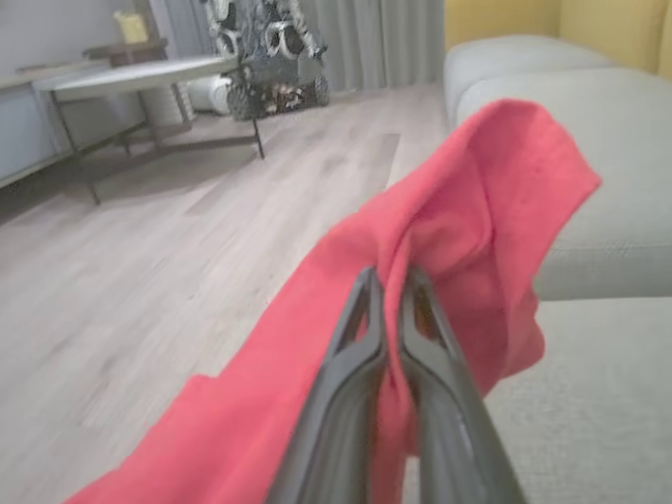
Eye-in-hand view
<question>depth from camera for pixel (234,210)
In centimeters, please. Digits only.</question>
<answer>169.0</answer>
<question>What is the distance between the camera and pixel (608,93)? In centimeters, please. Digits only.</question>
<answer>97.8</answer>
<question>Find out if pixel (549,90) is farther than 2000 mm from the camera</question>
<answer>no</answer>
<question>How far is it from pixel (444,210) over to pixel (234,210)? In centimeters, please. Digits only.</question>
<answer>163.1</answer>
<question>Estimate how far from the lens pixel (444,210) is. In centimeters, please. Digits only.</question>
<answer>11.0</answer>
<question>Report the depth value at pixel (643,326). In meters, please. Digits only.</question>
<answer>0.325</answer>
